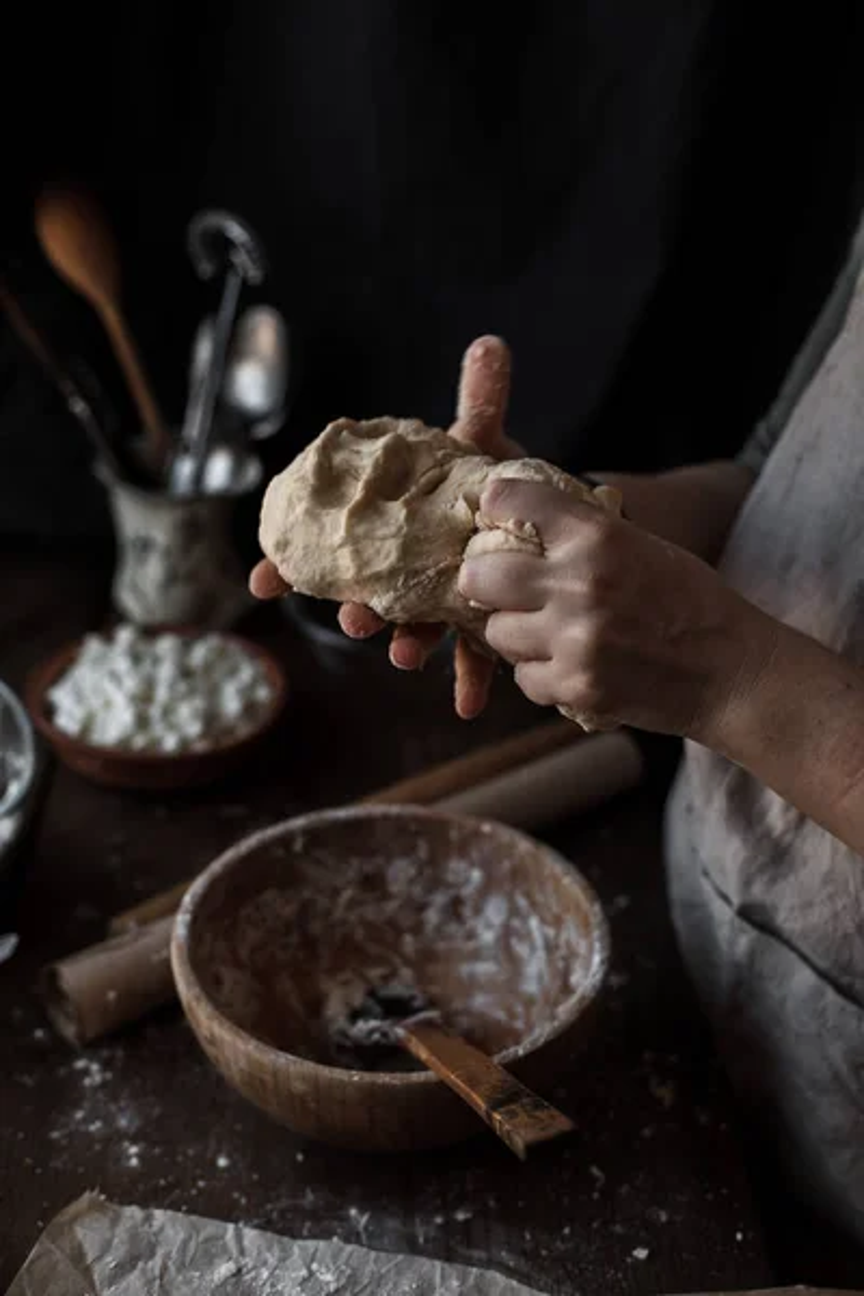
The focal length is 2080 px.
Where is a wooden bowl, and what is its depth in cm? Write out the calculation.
Position in the image: (383, 932)
Endpoints: (176, 979), (608, 940)
Span in pixels = √((608 - 176)² + (979 - 940)²) = 434 px
Actual span ≈ 22.9 cm
Distance = focal length · actual span / span in pixels = 2080 · 22.9 / 434 = 109.8 cm
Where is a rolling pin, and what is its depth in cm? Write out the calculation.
Position in the image: (450, 789)
Endpoints: (48, 1005), (627, 737)
Span in pixels = √((627 - 48)² + (1005 - 737)²) = 638 px
Actual span ≈ 37.8 cm
Distance = focal length · actual span / span in pixels = 2080 · 37.8 / 638 = 123.2 cm
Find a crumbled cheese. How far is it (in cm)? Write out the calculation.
Position in the image: (160, 692)
Endpoints: (48, 694), (271, 690)
Span in pixels = √((271 - 48)² + (694 - 690)²) = 223 px
Actual span ≈ 14.3 cm
Distance = focal length · actual span / span in pixels = 2080 · 14.3 / 223 = 133.4 cm
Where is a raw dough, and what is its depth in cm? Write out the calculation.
Position in the image: (394, 519)
Endpoints: (264, 523), (618, 506)
Span in pixels = √((618 - 264)² + (523 - 506)²) = 354 px
Actual span ≈ 16.6 cm
Distance = focal length · actual span / span in pixels = 2080 · 16.6 / 354 = 97.5 cm
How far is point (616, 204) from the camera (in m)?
1.315
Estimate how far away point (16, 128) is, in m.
1.437
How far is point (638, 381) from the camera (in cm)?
137.5
